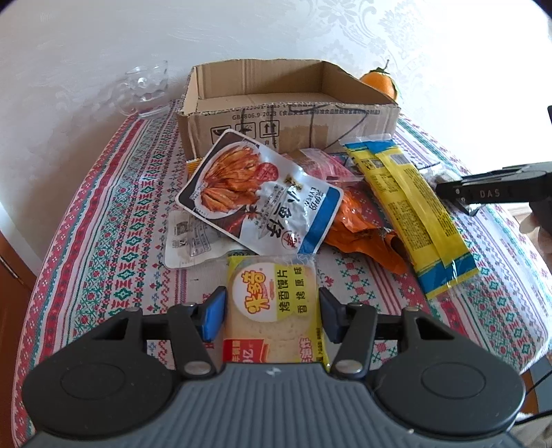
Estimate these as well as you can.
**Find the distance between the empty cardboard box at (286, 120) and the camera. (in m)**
about 0.245m

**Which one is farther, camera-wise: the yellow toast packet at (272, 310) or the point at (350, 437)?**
the yellow toast packet at (272, 310)

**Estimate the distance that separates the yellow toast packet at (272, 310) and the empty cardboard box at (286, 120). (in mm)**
about 190mm

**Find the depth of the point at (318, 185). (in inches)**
about 7.8in

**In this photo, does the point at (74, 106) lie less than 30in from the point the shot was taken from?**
yes

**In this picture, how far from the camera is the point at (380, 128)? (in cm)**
about 27.4cm

